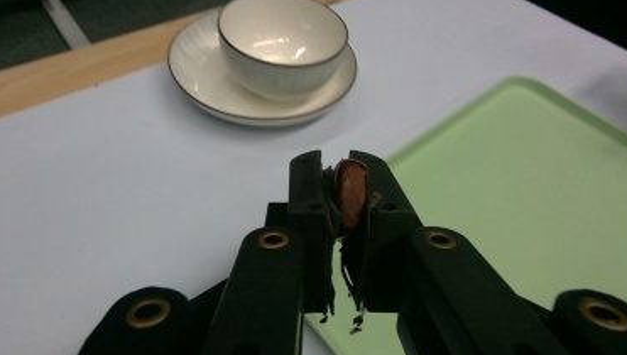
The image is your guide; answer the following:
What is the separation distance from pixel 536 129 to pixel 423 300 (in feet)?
1.275

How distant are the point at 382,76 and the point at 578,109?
21.4cm

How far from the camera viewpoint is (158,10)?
61.53 inches

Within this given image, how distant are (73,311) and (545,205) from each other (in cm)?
37.0

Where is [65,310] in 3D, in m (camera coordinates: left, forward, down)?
(0.155, 0.223, 0.083)

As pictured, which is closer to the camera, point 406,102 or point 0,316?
point 0,316

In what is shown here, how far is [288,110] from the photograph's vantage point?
0.334 meters

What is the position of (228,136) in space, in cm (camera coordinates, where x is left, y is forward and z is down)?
(7.6, 32.7, -3.7)

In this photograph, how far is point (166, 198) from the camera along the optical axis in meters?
0.280

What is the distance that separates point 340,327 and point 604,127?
1.186ft

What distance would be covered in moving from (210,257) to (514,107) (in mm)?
351

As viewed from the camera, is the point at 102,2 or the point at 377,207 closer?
the point at 377,207

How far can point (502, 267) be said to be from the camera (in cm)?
28.1

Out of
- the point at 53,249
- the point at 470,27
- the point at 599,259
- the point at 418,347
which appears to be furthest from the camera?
the point at 470,27

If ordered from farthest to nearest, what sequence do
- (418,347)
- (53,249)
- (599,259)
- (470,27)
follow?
(470,27) > (599,259) > (53,249) > (418,347)

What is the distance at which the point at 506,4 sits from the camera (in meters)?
0.557

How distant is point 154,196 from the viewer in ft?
0.917

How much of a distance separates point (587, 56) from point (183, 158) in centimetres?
52.8

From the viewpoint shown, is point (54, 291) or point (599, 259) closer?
point (54, 291)

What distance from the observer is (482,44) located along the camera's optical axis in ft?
1.566

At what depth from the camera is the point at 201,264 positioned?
0.830ft

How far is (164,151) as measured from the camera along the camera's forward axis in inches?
12.10

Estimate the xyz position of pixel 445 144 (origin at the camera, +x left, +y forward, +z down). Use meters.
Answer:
(-0.124, 0.351, -0.031)
